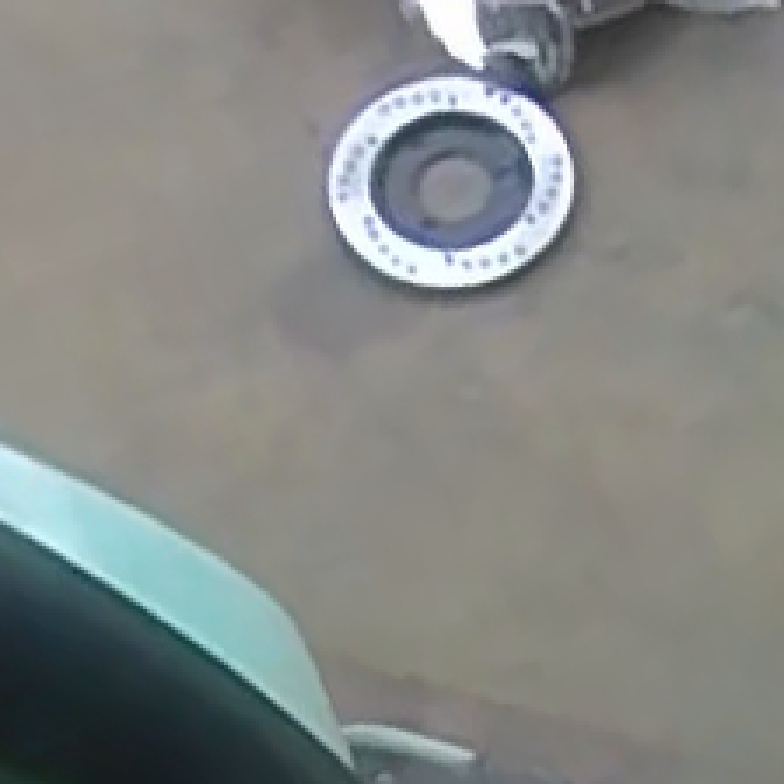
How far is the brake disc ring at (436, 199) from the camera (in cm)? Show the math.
Edges: (325, 184), (578, 184)
Actual size ≈ 17.6 cm
Apparent size = 578 − 325 = 253 px
Focal length ≈ 2110 px
Depth = focal length × actual size / apparent size = 2110 × 17.6 / 253 = 146.8 cm
